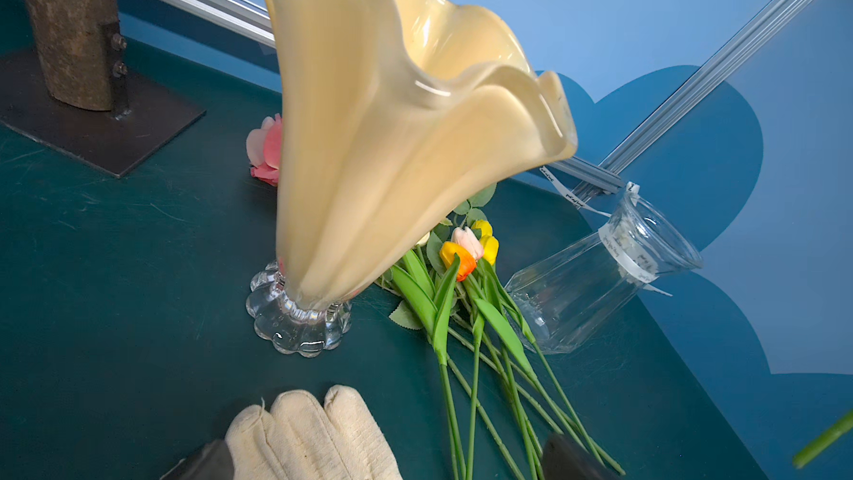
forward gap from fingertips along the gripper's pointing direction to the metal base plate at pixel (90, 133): 22.4 cm.
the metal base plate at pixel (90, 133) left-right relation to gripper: Left.
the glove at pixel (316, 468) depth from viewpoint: 20.7 cm.
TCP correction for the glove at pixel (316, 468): Left: 4.7 cm, down: 12.0 cm.
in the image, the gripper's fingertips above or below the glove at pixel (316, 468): Above.
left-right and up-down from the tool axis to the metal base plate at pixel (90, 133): Left: 25.3 cm, up: 5.2 cm.
